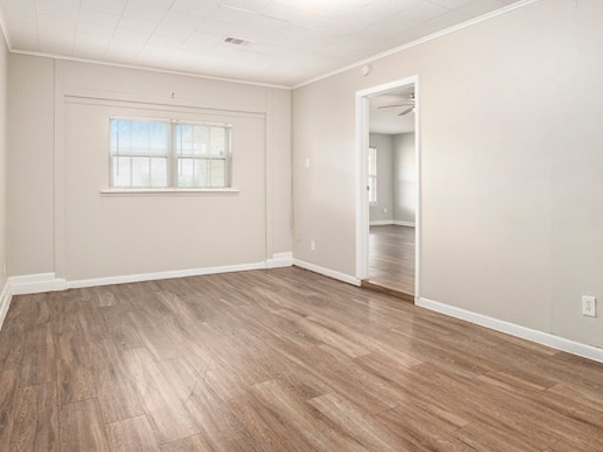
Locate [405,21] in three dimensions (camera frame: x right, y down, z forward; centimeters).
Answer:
(88, -173, 351)

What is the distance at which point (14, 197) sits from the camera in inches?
178

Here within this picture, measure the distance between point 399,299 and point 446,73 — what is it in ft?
7.30

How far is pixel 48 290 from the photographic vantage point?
4.73 metres

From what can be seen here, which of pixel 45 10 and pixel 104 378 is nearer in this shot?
pixel 104 378

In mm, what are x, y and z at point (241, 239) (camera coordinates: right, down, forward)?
(-821, 179, 5907)

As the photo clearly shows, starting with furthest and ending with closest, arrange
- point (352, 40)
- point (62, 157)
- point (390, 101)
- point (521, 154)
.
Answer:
point (390, 101) → point (62, 157) → point (352, 40) → point (521, 154)

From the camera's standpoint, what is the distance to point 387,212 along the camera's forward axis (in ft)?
39.6

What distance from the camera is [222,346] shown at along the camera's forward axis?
3.15 m

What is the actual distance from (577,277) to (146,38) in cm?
415

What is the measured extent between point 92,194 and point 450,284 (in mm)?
3993

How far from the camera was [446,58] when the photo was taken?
12.3 feet

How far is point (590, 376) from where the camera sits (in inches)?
104

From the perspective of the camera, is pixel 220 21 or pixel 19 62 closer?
pixel 220 21

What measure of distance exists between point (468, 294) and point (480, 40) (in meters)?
2.13

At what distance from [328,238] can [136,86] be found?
2994mm

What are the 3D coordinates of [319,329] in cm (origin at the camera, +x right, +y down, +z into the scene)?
(14, 83, 349)

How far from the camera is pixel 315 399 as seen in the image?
7.79 feet

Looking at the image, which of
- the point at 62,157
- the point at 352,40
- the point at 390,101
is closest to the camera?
the point at 352,40

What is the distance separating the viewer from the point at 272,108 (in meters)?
5.99

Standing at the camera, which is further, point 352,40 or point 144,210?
point 144,210

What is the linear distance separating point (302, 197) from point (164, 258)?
199 cm

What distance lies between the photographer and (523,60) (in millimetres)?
3153
